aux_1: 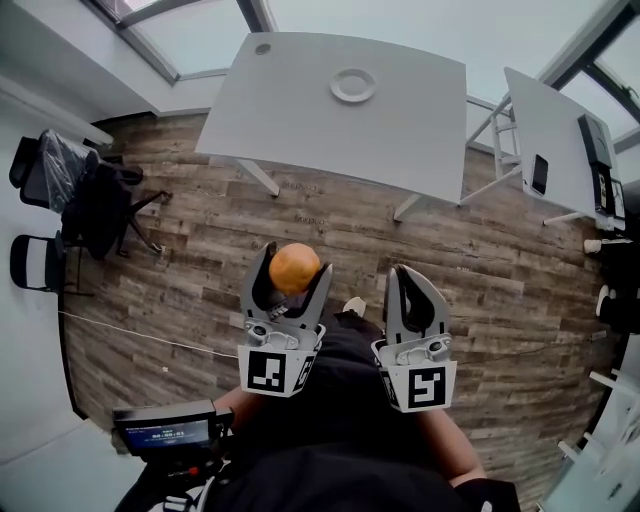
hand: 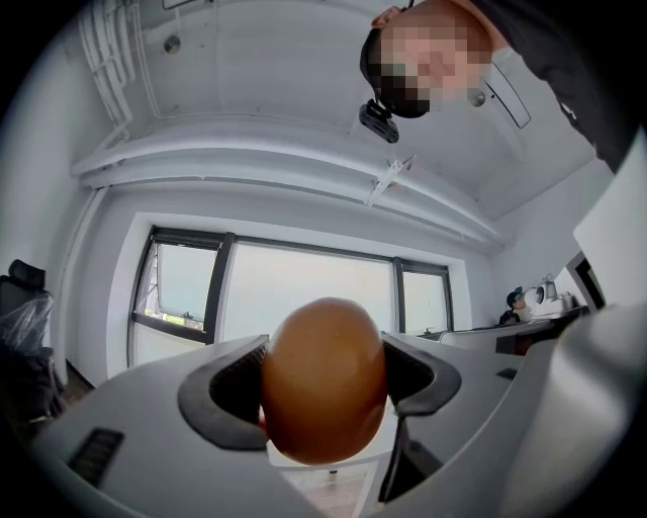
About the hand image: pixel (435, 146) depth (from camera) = 1.185 m.
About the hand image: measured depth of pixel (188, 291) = 1.140 m.
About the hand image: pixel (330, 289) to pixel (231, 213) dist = 1.039 m.
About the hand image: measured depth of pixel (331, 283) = 1.404 m.
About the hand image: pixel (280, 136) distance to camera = 0.654 m.
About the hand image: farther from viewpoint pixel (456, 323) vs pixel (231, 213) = Pixel (456, 323).
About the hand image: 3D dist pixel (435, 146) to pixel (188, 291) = 2.880 m.
